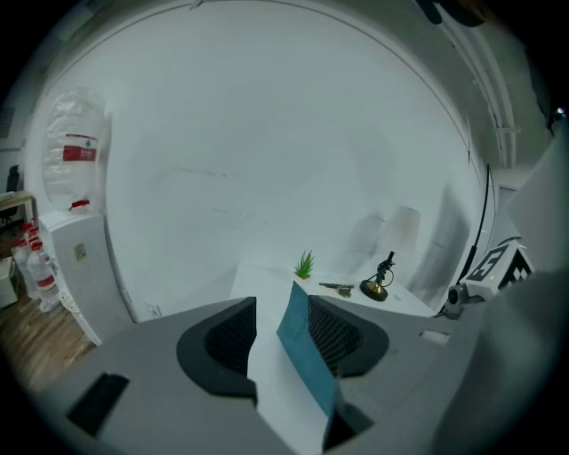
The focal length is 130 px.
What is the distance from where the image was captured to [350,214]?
491 millimetres

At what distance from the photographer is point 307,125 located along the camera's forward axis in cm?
38.5

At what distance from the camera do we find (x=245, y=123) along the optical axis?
35.7 cm

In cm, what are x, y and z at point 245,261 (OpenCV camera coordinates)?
(-14.2, 12.5, 47.5)

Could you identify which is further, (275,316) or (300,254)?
(300,254)

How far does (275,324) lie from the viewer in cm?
28.3

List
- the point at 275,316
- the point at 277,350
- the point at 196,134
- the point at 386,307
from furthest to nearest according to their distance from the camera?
the point at 386,307 → the point at 196,134 → the point at 275,316 → the point at 277,350

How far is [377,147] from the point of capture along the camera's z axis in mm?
437

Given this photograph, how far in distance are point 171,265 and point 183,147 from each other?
44.5cm

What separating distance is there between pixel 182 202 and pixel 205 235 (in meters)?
0.14

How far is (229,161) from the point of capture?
383 millimetres

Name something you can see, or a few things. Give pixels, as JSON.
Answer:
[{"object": "blue cover", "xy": [303, 350]}]

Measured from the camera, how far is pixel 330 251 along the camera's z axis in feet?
1.70

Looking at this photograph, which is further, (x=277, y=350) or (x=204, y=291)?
(x=204, y=291)

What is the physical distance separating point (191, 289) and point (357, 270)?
0.75 meters

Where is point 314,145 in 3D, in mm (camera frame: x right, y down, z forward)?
(100, -279, 406)

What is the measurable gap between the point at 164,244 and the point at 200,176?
0.30m

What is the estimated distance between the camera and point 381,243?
0.45m
